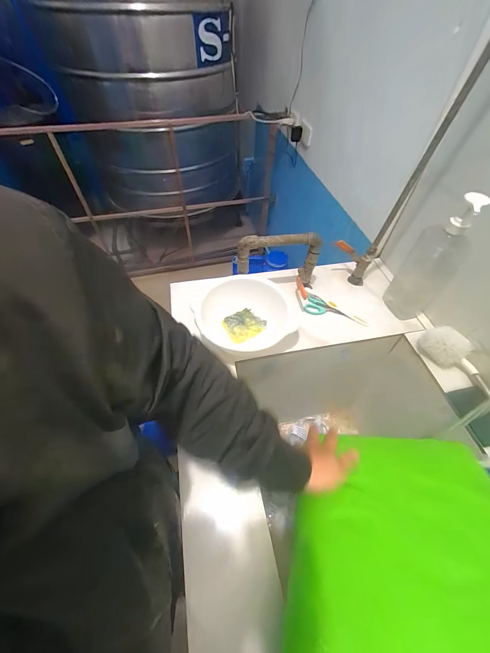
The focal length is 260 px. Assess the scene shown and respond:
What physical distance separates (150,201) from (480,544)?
6.075 feet

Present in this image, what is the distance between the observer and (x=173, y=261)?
200.0cm

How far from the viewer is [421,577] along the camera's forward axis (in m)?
0.267

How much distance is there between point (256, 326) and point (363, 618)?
0.446m

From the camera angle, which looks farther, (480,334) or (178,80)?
(178,80)

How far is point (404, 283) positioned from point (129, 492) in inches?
25.93

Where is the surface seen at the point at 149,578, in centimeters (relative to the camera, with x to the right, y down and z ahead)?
(-9.7, 25.6, 26.3)

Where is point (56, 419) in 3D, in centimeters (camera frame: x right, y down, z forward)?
(-11.3, 5.6, 15.5)

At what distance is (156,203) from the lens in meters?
1.598

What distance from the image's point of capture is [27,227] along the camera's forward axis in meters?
0.147

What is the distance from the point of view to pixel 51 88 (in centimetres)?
167.6

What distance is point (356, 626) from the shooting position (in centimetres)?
24.4

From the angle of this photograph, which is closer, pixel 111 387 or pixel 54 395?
pixel 54 395

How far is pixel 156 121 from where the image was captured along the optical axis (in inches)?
50.82

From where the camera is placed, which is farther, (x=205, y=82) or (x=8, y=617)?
(x=205, y=82)

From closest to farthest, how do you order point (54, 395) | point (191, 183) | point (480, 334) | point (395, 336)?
point (54, 395) < point (480, 334) < point (395, 336) < point (191, 183)

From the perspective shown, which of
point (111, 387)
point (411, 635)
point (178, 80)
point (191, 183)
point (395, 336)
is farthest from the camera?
point (191, 183)

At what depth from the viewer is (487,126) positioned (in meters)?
0.458

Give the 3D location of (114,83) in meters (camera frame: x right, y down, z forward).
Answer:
(-0.640, -1.190, 1.265)

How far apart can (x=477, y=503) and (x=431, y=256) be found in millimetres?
442

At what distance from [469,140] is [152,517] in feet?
2.643

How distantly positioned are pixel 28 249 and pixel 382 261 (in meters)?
0.836

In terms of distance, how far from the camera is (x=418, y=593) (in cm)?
25.6
